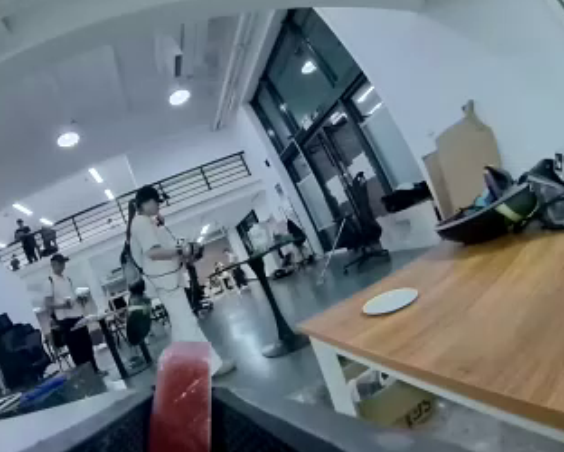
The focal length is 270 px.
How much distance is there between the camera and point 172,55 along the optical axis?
15.047ft

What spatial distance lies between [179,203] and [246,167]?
189.2 cm

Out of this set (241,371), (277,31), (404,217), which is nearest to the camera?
(241,371)

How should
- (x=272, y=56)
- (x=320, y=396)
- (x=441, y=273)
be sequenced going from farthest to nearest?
(x=272, y=56)
(x=320, y=396)
(x=441, y=273)

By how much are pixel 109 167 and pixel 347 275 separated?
568.0cm

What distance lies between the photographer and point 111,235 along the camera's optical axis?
5141 millimetres

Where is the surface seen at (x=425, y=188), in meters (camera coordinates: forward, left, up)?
(3.891, -1.987, 0.524)

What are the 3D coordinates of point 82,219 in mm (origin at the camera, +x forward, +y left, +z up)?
(5162, 4469, 265)

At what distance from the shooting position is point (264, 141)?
6731mm

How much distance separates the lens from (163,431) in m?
0.070

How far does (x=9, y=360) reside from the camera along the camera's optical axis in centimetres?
129.8

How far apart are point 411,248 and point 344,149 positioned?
2.318m

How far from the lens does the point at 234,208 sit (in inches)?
255.15

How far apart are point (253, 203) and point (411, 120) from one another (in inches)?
154.39

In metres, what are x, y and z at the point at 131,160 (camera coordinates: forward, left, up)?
(5.927, 3.522, 1.714)

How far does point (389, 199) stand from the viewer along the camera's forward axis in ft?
13.716

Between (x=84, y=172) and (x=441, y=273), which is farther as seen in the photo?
(x=84, y=172)

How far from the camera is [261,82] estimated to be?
250.27 inches

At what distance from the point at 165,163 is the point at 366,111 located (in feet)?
14.621

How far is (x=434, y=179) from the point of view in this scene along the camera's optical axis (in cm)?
359.0

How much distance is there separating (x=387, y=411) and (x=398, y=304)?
656 mm

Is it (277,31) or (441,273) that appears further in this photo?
(277,31)

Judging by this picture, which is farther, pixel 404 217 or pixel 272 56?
pixel 272 56
